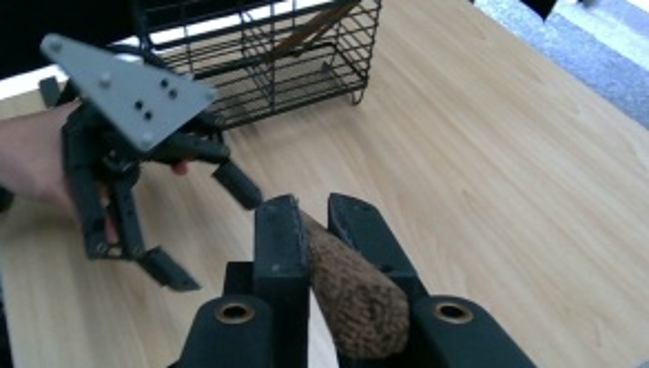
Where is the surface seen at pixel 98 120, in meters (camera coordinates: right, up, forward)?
(-0.133, 0.037, 0.271)

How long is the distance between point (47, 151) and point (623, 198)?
469 millimetres

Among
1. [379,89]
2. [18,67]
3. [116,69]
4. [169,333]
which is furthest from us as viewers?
[18,67]

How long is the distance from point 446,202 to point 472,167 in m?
0.053

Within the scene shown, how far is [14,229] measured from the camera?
1.263ft

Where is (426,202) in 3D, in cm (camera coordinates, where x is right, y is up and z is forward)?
(8.7, -1.7, 43.0)

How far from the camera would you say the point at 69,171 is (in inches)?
10.79

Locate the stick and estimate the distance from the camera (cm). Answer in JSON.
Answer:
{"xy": [359, 298], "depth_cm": 7.5}

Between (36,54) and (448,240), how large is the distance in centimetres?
121.1

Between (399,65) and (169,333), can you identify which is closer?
(169,333)

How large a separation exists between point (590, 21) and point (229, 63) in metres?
1.709

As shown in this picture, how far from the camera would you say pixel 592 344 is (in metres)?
0.355

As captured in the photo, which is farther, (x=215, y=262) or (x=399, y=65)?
(x=399, y=65)

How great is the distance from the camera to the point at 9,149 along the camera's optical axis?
1.017 ft

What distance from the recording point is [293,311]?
81mm

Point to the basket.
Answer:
(266,9)

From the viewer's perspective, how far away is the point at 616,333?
362 mm

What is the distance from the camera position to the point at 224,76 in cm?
52.0

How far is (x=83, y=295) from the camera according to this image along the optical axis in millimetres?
350
